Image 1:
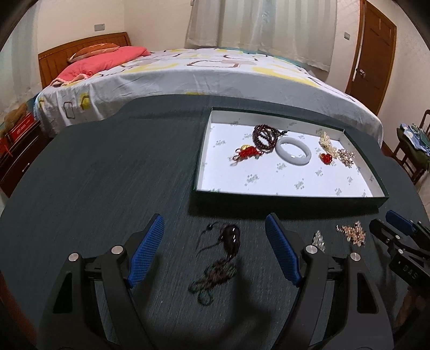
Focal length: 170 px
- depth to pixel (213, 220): 18.2 cm
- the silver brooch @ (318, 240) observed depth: 15.6 cm
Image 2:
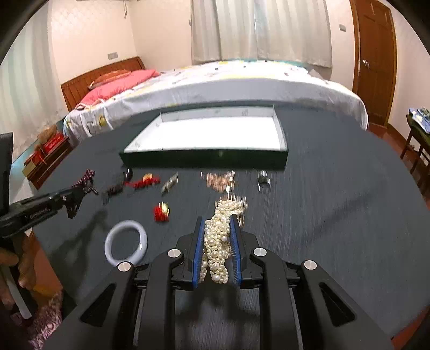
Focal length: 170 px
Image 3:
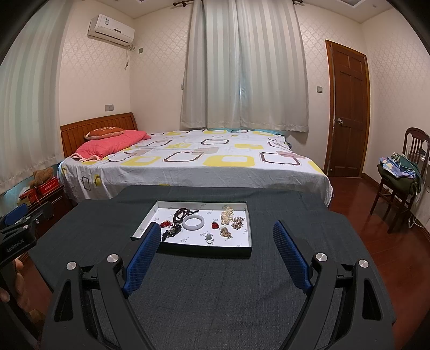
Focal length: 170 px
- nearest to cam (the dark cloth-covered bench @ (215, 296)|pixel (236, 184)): the dark cloth-covered bench @ (215, 296)
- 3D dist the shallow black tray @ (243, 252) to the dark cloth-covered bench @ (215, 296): 13.1 cm
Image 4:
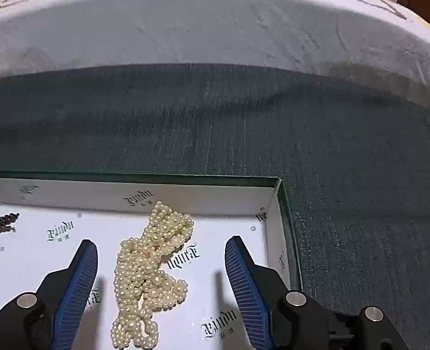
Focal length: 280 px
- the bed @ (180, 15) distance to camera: 27.8 cm
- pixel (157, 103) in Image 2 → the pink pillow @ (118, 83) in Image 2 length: 89.6 cm
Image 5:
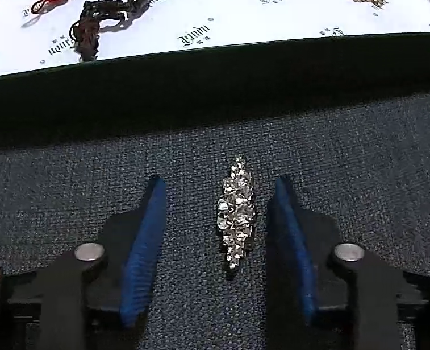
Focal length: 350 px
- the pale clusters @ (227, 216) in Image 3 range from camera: 52.5 cm
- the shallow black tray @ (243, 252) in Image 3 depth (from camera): 37.0 cm
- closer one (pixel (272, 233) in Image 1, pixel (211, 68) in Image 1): pixel (272, 233) in Image 1
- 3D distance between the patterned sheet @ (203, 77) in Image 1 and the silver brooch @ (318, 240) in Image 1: 54.7 cm
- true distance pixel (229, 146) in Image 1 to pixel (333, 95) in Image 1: 49.5 cm
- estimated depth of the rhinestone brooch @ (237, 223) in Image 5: 12.2 cm
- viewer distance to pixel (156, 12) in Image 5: 18.1 cm
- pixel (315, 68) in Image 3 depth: 152.4 cm
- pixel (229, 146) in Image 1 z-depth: 27.5 cm
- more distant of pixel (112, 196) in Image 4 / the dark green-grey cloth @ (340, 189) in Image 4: the dark green-grey cloth @ (340, 189) in Image 4
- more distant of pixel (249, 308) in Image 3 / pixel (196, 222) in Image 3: pixel (196, 222) in Image 3
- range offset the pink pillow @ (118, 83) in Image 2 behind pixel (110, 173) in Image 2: 77.8 cm
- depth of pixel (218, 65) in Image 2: 131.8 cm
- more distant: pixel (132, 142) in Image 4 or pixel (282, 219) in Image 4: pixel (132, 142) in Image 4
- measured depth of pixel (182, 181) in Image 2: 26.5 cm
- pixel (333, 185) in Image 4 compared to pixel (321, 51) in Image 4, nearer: pixel (333, 185) in Image 4
